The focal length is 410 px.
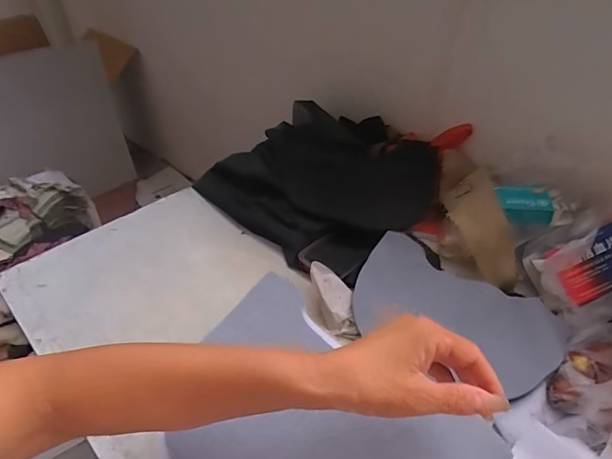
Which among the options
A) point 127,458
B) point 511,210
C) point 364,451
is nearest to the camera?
point 364,451

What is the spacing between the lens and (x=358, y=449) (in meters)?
0.33

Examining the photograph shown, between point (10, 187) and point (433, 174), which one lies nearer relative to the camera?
point (433, 174)

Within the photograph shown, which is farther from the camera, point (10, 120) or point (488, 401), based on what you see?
point (10, 120)

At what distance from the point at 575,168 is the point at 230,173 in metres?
0.55

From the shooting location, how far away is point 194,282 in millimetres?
630

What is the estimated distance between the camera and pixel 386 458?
1.055ft

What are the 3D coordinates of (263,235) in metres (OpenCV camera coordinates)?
(-0.067, 0.010, 0.665)

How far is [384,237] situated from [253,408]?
384mm

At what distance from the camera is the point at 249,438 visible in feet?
1.13

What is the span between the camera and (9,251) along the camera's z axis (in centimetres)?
101.3

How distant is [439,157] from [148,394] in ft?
1.95

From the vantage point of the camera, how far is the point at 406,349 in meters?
0.26

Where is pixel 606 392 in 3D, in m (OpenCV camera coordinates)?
(0.298, 0.161, 0.386)

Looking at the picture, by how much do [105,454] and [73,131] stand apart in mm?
1335

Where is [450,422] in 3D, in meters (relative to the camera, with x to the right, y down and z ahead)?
(0.123, 0.163, 0.339)

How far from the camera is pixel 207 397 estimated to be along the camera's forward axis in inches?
10.82

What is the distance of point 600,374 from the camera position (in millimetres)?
428

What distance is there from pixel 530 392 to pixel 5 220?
1.17 metres

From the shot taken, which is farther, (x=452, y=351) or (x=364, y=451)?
(x=364, y=451)

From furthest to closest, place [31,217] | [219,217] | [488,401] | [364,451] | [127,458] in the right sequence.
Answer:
[31,217], [219,217], [127,458], [364,451], [488,401]

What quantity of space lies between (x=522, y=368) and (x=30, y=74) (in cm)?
150.6

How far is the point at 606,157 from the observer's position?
1.761 feet
